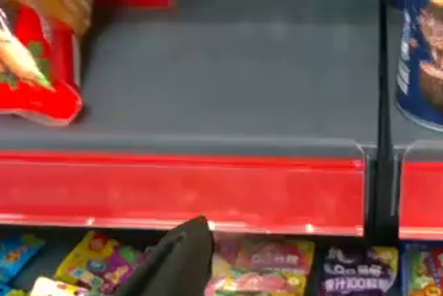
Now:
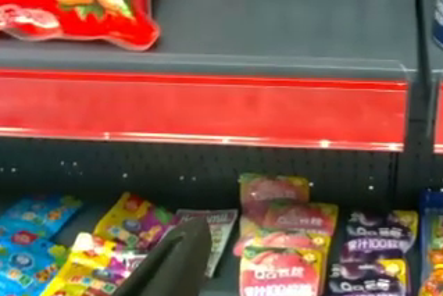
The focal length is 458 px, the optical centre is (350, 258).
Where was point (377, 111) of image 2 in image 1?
[333, 193]
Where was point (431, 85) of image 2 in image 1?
[393, 163]
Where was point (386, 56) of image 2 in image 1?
[341, 133]
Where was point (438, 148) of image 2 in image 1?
[403, 229]
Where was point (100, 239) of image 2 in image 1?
[62, 283]
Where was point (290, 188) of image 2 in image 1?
hidden
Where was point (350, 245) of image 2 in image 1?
[327, 285]
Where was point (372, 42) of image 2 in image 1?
[328, 111]
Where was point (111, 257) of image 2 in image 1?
out of view
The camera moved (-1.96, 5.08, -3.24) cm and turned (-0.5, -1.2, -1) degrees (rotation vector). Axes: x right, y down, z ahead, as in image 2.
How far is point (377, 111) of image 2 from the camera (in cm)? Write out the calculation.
Match in image 1: (333, 193)
Lens distortion: small
Without the rotation = (333, 193) rotated by (0.5, 1.2, 1) degrees = (344, 189)
Disparity in y = 189 − 111 = 78 px
Pixels from centre = 189 − 258 = -69 px
Depth = (focal length × move down − pixels from centre × move ahead) ÷ disparity = (458 × 5.08 − (-69) × (-3.24)) ÷ 78 = (2326.64 − 223.56) ÷ 78 = 2103.08 ÷ 78 = 27.0 cm
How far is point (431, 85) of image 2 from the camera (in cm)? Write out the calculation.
Match in image 1: (393, 163)
Lens distortion: small
Without the rotation = (393, 163) rotated by (0.5, 1.2, 1) degrees = (404, 159)
Disparity in y = 159 − 85 = 74 px
Pixels from centre = 159 − 258 = -99 px
Depth = (focal length × move down − pixels from centre × move ahead) ÷ disparity = (458 × 5.08 − (-99) × (-3.24)) ÷ 74 = (2326.64 − 320.76) ÷ 74 = 2005.88 ÷ 74 = 27.1 cm
